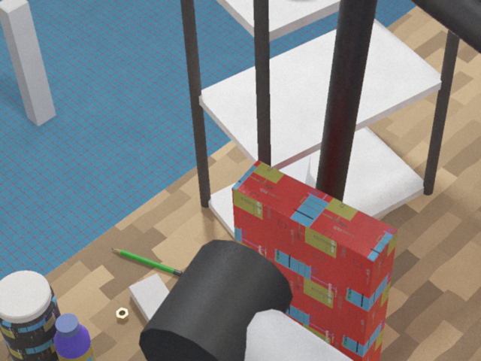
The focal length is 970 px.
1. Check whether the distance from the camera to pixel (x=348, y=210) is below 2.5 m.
yep
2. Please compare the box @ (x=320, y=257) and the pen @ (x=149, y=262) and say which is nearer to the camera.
the box
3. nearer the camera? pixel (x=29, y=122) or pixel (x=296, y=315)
pixel (x=296, y=315)
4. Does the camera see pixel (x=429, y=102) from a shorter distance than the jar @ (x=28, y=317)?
nope
